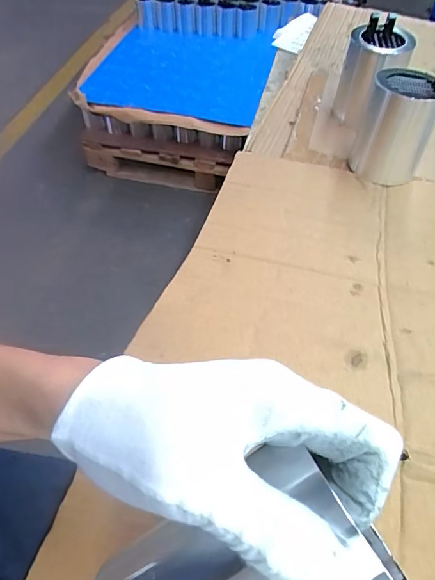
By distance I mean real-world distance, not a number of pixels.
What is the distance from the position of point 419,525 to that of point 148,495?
19.4cm

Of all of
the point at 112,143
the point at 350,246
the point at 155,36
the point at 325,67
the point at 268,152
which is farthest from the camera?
the point at 155,36

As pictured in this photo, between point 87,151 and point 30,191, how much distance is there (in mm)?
285

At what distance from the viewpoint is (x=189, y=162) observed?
1.61 metres

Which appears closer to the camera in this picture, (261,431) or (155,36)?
(261,431)

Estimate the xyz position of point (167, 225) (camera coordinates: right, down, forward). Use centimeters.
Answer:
(-19.0, -24.7, 161.2)

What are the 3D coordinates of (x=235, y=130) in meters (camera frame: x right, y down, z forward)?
(0.066, -0.571, 1.501)

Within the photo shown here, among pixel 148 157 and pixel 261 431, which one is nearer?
pixel 261 431

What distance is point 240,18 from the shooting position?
6.216ft

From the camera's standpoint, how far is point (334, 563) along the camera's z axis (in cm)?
11.9

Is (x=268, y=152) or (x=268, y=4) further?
(x=268, y=4)

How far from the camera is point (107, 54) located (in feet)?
5.91

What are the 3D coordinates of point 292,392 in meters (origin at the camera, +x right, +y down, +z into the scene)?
(0.028, 0.038, 0.148)

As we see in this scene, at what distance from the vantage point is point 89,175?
5.776 ft

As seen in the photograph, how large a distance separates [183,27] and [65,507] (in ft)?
6.96

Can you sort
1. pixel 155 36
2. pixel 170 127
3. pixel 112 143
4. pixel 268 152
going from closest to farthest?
1. pixel 268 152
2. pixel 170 127
3. pixel 112 143
4. pixel 155 36

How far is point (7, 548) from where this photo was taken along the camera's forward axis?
300 mm

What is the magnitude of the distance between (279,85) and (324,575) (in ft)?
2.47

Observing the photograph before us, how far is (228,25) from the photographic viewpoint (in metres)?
1.93

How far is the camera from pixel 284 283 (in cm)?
40.3

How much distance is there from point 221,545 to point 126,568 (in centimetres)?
4.6

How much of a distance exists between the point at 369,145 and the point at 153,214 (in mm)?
1199

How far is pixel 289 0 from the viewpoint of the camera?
1928 millimetres
